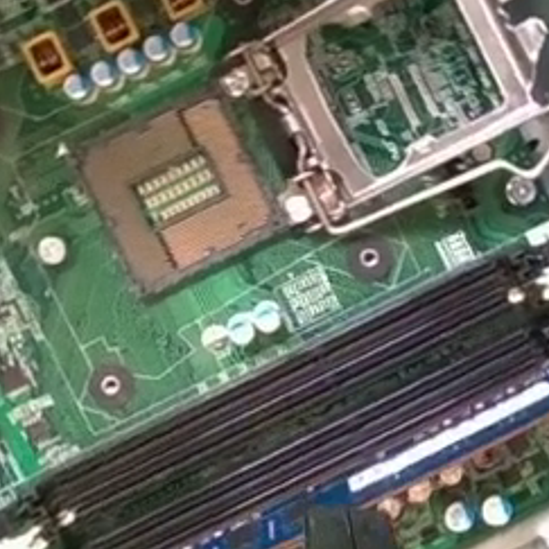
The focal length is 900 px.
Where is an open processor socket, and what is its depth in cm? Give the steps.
Position in the image: (177, 188)
Opposite edges: (109, 228), (248, 156)
Apparent span = √((248 − 109)² + (228 − 156)²) = 157 px
Actual span ≈ 4.0 cm
Distance from the camera = focal length × actual span / apparent span = 900 × 4.0 / 157 = 22.9 cm
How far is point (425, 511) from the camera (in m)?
0.235
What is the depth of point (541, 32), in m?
0.202
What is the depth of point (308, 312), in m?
0.233
